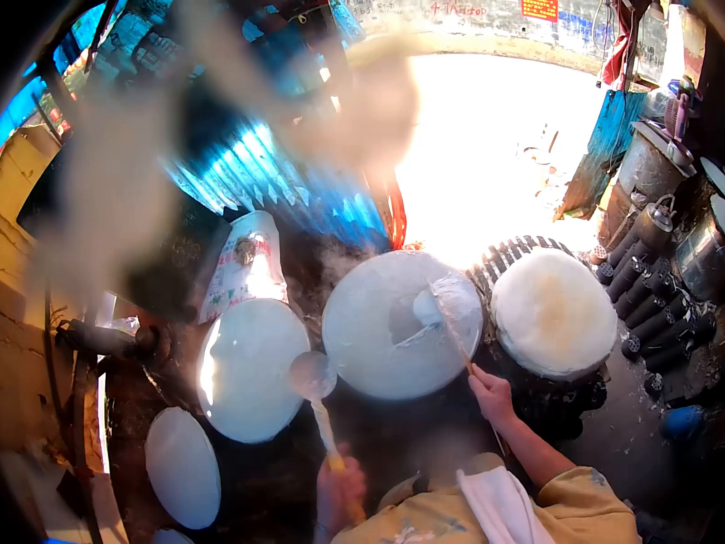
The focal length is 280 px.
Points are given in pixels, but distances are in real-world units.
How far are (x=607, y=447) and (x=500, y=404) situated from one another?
1.23 metres

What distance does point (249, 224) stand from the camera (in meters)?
1.05

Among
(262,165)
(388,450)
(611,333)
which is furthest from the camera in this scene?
(262,165)

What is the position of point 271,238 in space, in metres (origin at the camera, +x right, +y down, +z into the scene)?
(-0.360, -0.136, 1.058)

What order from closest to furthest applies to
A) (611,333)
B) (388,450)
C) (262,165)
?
(611,333), (388,450), (262,165)

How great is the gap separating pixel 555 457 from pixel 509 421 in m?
0.10

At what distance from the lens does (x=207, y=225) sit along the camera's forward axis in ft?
3.24

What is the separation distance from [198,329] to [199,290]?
0.15m

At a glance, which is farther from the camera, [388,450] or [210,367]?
[388,450]

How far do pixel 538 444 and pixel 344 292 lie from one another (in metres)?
0.53

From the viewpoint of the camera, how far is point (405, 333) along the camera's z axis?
583 millimetres

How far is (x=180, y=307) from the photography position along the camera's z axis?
33.59 inches

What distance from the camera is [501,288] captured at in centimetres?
65.4

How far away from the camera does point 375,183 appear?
42.95 inches

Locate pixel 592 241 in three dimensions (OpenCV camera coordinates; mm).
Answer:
(1337, -208, 1223)

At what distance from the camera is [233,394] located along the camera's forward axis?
576mm

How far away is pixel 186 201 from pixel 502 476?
1.21 meters

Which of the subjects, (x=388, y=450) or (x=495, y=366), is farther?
(x=388, y=450)

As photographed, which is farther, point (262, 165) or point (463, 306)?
point (262, 165)

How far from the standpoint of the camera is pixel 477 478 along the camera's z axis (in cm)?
27.4

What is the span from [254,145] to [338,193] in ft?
1.31

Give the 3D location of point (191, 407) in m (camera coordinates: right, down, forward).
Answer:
(-0.607, 0.454, 0.752)

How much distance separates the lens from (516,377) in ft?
1.94
